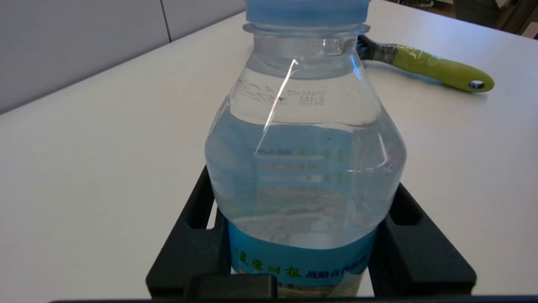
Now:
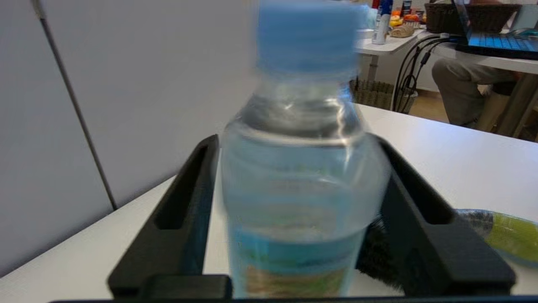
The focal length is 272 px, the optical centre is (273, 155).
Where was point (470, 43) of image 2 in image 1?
out of view
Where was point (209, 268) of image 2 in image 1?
[231, 68]
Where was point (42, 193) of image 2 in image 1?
[133, 17]
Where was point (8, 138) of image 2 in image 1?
out of view
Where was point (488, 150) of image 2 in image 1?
[436, 28]
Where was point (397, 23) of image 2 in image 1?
out of view
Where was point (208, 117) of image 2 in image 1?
out of view
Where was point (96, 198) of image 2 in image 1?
[159, 30]
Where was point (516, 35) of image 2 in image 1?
out of view
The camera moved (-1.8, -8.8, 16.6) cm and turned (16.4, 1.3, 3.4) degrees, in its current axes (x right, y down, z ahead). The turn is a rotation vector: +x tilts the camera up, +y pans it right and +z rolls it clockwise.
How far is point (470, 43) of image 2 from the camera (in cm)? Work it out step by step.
Same point in image 1: out of view, so can't triangulate
Estimated depth: about 78.7 cm
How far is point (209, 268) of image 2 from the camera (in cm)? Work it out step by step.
Same point in image 1: (231, 68)
Lens distortion: small
Corrected for the turn = (231, 68) rotated by (-16.4, -1.3, -3.4) degrees = (224, 151)
Disparity in y = 151 - 268 = -117 px
Pixels from centre = 151 - 155 = -4 px
Depth = (focal length * move down - pixels from centre * move ahead) / disparity = (272 * (-8.8) - (-4) * 16.6) / (-117) = (-2393.6 - (-66.4)) / (-117) = -2327.2 / (-117) = 19.9 cm
